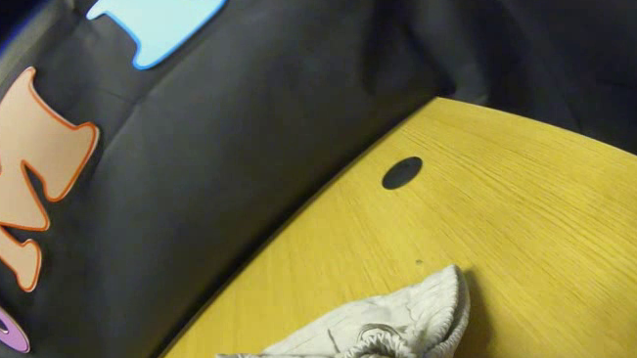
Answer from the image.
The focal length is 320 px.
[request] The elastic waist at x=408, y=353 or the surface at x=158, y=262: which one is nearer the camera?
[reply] The elastic waist at x=408, y=353.
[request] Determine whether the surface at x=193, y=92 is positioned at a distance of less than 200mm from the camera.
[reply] No.
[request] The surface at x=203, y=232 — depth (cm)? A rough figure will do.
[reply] Approx. 52cm.
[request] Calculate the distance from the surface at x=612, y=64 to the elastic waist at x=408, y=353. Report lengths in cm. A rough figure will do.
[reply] Approx. 49cm.
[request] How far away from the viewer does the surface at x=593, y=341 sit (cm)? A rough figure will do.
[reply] Approx. 9cm.
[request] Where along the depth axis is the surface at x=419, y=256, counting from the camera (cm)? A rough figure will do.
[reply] Approx. 25cm.
